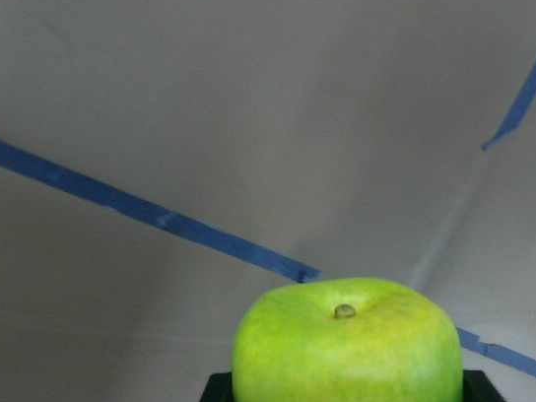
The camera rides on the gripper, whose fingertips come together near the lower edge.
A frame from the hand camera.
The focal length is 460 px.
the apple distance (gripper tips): 1.3 inches
